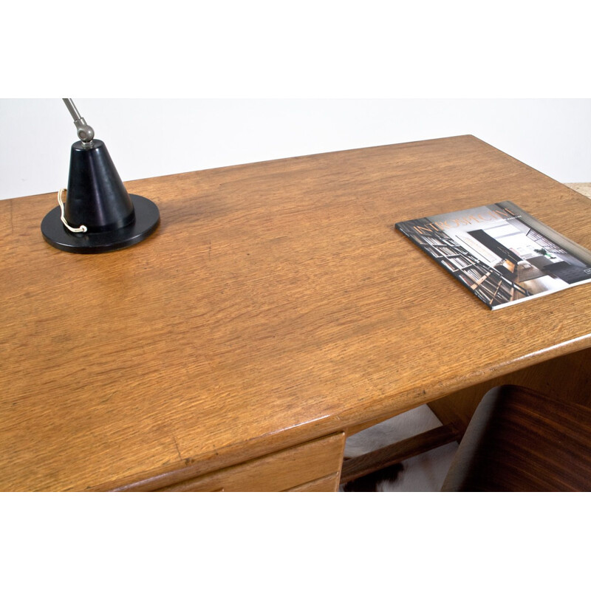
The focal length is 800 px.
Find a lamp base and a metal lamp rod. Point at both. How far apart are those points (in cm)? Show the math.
Lamp base: at (102, 238), depth ≈ 131.8 cm
Metal lamp rod: at (80, 124), depth ≈ 125.8 cm
Gap in the image plane ≈ 17.6 cm
Depth gap = 131.8 − 125.8 = 6.0 cm
Distance = √(gap in the image plane² + depth gap²) = √(17.6² + 6.0²) = 18.6 cm
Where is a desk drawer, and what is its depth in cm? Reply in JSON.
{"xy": [275, 470], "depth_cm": 110.5}
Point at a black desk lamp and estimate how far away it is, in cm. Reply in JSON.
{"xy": [96, 202], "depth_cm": 129.6}
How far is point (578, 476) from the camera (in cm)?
123.5
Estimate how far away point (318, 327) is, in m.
1.15
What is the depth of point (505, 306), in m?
1.19
